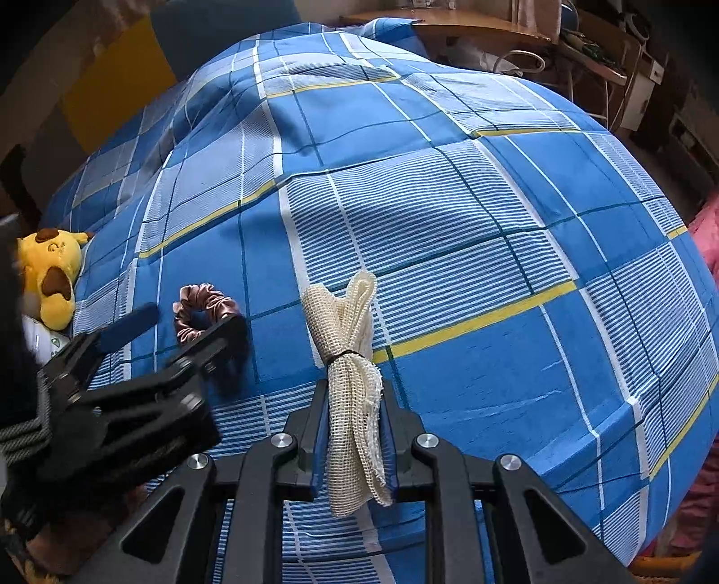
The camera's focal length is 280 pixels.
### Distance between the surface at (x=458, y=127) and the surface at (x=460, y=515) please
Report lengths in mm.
283 mm

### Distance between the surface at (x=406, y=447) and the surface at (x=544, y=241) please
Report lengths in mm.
167 mm

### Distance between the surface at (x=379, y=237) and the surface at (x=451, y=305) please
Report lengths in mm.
63 mm

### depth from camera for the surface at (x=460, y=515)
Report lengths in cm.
4.7 cm

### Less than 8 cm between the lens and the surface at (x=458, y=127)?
no

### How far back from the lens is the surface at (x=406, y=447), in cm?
7.4 cm

